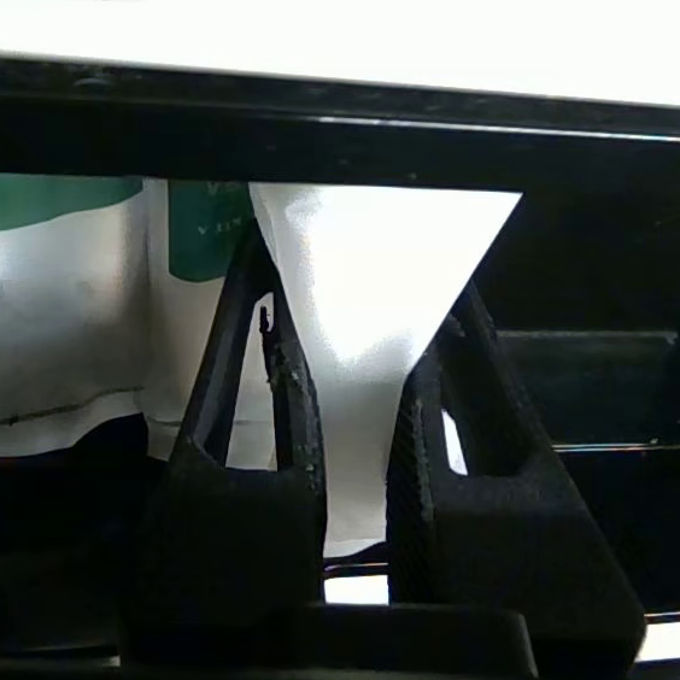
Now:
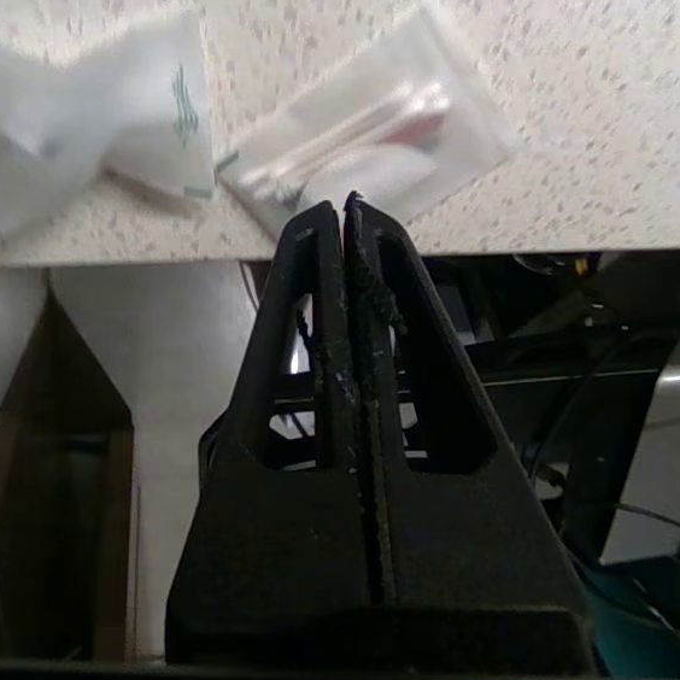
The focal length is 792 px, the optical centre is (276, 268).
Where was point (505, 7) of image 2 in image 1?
out of view
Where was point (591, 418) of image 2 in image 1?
out of view
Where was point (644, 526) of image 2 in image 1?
out of view
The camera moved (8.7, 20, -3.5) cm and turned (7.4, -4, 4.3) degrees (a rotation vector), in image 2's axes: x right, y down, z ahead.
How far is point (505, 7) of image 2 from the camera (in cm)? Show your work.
Match in image 1: out of view, so can't triangulate
Estimated depth: about 27.5 cm
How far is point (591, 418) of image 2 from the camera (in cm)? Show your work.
Match in image 1: out of view, so can't triangulate
Estimated depth: about 41.1 cm
